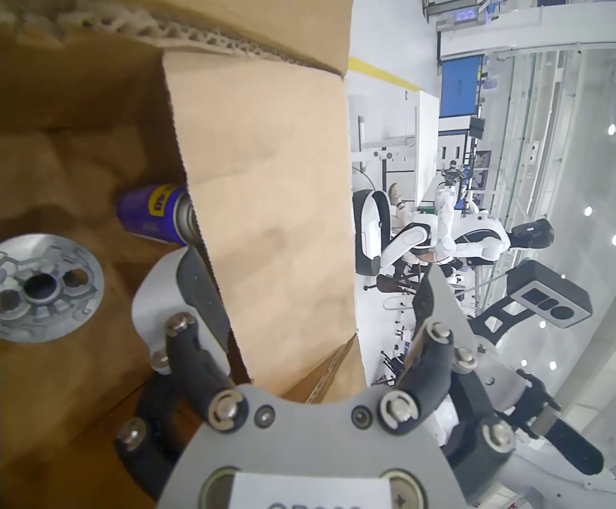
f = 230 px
depth of the blue spray can seen at (151, 211)
Roughly is fine.
About 14cm
How far is the surface at (312, 194) away from the blue spray can seen at (151, 211)? Roughly is fine.
About 10cm
From the camera, how far is the surface at (447, 112)? Roughly is fine.
About 487cm
